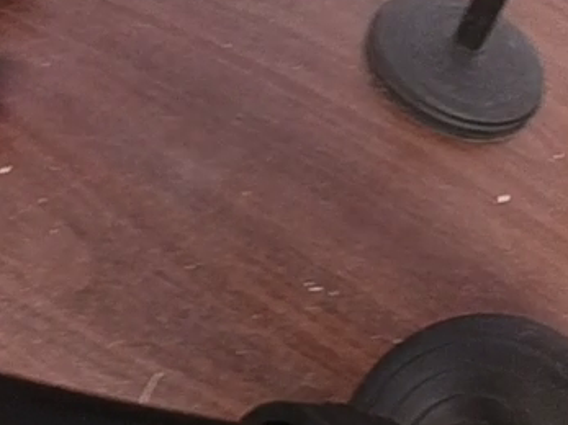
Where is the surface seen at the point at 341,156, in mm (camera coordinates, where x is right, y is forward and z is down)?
(28, 272, -28)

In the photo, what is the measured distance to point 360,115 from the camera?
0.939 feet

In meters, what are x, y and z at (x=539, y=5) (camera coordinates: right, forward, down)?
(0.183, 0.357, -0.154)

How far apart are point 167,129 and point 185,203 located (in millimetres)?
43

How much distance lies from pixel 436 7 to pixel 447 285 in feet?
0.557

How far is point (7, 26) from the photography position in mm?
294

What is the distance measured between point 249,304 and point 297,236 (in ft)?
0.128

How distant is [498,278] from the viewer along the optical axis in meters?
0.252

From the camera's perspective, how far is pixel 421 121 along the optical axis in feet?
0.943

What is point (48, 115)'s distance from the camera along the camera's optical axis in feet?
0.875

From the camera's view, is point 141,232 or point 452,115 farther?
point 452,115

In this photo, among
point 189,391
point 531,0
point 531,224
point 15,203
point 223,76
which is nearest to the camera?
point 189,391

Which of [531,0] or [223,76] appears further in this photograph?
[531,0]

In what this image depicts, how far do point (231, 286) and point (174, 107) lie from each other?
3.95 inches

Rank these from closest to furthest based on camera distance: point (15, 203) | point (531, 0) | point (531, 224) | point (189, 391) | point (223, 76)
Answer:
1. point (189, 391)
2. point (15, 203)
3. point (531, 224)
4. point (223, 76)
5. point (531, 0)

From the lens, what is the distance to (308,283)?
24.0 centimetres

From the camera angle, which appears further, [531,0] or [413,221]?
[531,0]

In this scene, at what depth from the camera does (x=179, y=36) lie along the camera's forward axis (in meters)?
0.299

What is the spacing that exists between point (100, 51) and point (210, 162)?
0.098 metres

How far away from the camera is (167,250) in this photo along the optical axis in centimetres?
24.0

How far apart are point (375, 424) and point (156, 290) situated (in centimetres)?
17.2

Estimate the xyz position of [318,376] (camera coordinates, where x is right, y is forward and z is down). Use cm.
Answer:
(1.4, 22.2, 6.8)

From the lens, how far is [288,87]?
0.289 m
